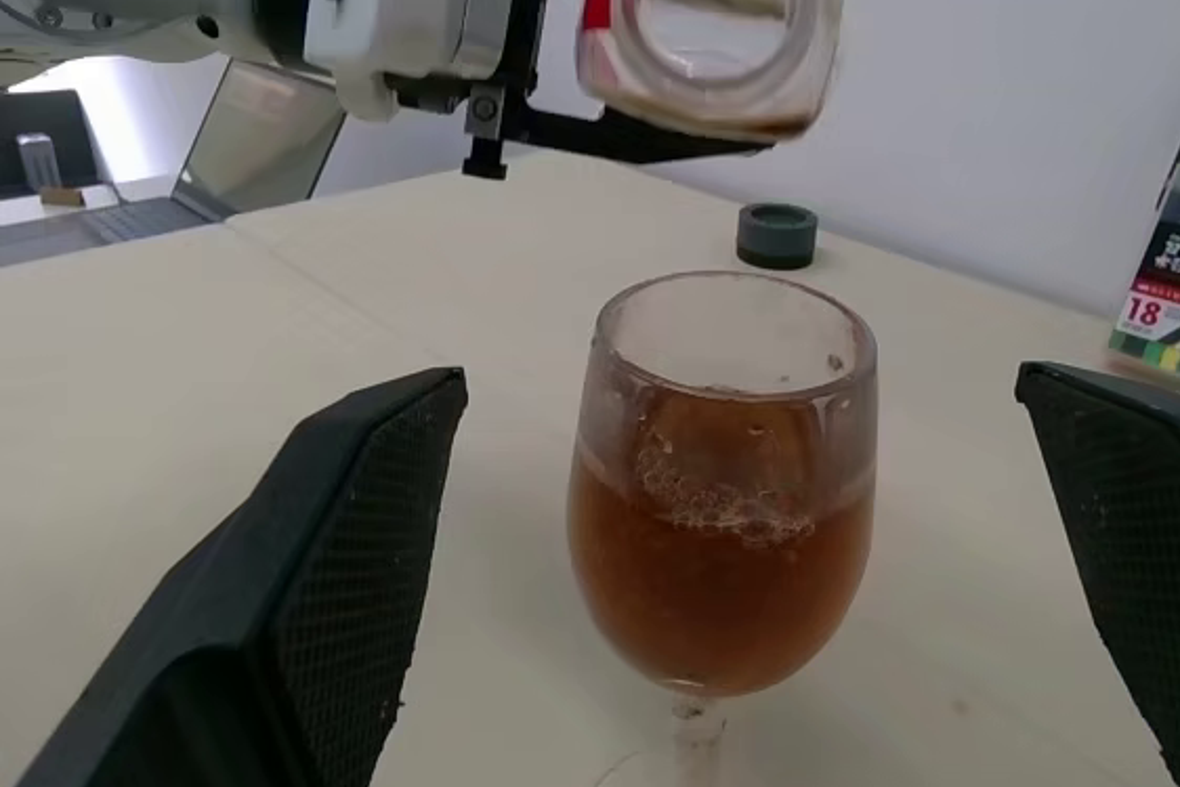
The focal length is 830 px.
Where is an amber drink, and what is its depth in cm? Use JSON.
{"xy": [723, 567], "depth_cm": 16.0}
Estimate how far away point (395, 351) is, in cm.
51.8
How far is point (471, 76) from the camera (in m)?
0.191
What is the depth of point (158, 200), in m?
0.919
